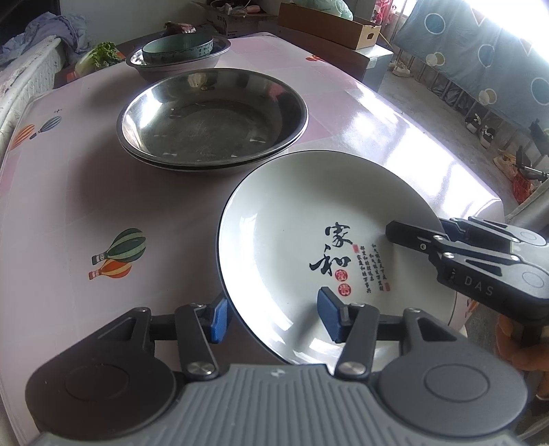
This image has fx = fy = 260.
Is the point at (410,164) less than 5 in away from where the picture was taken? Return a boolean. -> false
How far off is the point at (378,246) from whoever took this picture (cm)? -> approx. 19.6 cm
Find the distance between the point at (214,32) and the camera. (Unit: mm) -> approx. 1219 mm
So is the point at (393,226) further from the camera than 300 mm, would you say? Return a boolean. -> false
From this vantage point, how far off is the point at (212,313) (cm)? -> approx. 11.0 cm
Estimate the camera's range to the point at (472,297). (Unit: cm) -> approx. 11.8 cm
